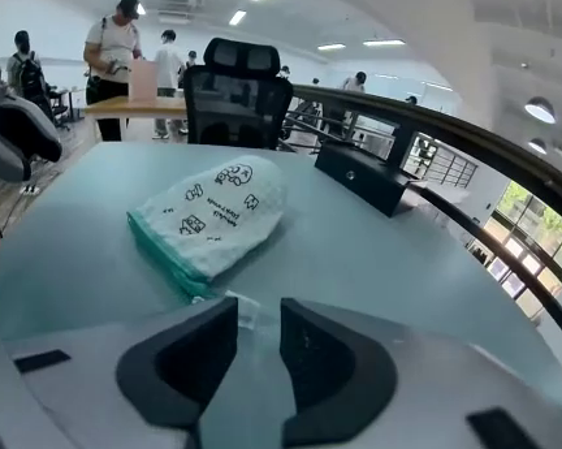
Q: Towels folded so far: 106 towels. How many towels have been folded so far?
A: So far, 106 towels have been folded.
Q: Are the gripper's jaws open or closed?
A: Open
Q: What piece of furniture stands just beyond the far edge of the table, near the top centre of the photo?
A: It is an office chair with a headrest.
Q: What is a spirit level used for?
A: A spirit level is used to check whether a surface is perfectly horizontal or vertical.
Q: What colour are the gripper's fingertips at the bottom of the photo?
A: Black
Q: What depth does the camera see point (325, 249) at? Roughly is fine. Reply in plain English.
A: About 27 cm from the camera.
